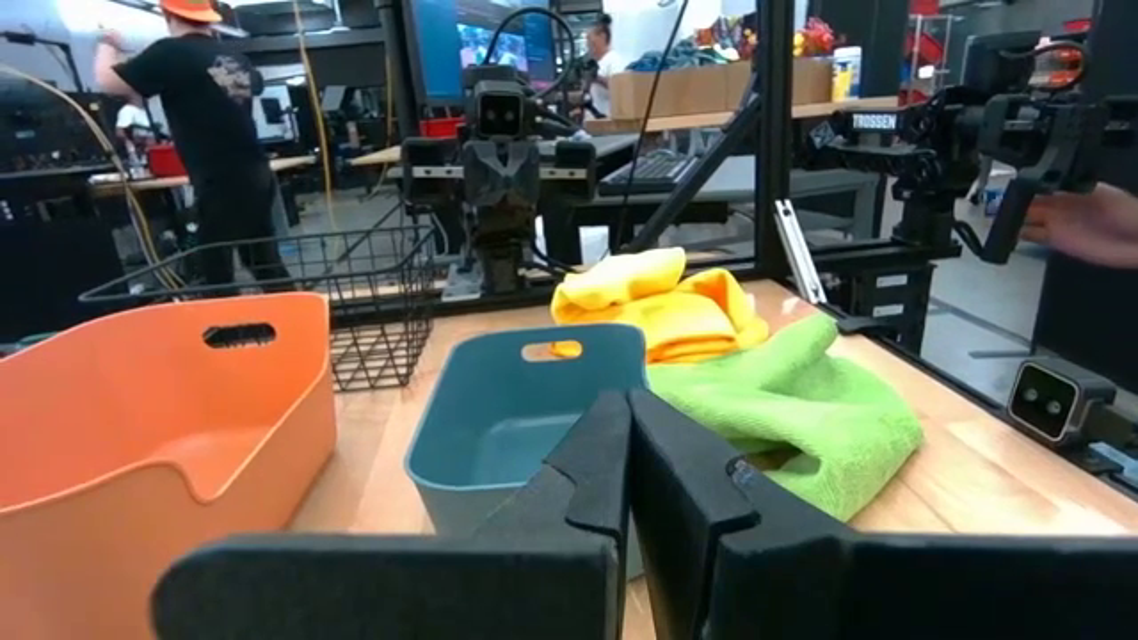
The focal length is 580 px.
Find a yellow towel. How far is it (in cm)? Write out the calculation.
Pixel: (694, 313)
Endpoints: (552, 305), (753, 305)
Apparent span = 753 - 552 = 201 px
Physical span ≈ 21.7 cm
Distance = focal length × physical span / apparent span = 580 × 21.7 / 201 = 62.6 cm
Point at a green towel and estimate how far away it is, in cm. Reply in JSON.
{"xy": [785, 399], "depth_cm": 40.6}
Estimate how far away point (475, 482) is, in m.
0.42
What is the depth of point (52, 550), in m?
0.24
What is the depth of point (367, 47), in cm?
456.6
